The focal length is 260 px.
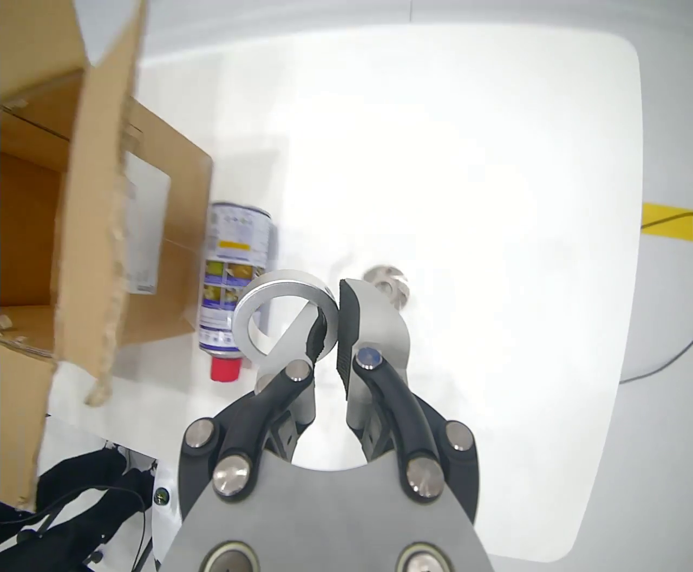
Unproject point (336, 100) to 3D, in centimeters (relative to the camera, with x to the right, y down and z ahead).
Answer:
(-0.5, -22.2, 30.8)

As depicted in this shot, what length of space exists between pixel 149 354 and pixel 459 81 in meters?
0.527

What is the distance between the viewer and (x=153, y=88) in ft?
1.203

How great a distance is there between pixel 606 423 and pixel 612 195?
23.3cm

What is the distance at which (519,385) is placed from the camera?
10.50 inches

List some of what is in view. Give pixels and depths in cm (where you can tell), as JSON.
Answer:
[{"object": "silver metal ring", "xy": [261, 325]}, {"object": "red cap", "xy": [225, 370], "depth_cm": 29.2}]

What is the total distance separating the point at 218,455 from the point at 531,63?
0.424m

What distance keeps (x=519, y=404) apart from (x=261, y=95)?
0.474m

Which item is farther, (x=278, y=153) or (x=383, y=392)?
(x=278, y=153)

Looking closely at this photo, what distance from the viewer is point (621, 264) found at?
0.245 m

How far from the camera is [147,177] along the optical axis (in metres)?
0.252

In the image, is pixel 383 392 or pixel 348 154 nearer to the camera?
pixel 383 392

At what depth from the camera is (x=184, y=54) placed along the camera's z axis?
0.355 m

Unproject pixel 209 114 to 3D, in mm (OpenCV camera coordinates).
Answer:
(-180, -233, 346)

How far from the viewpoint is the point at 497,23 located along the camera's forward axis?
0.876ft

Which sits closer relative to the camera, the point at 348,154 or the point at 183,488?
the point at 183,488

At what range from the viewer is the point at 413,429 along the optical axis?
66 millimetres

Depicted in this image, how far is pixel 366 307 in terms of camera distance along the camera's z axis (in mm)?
99
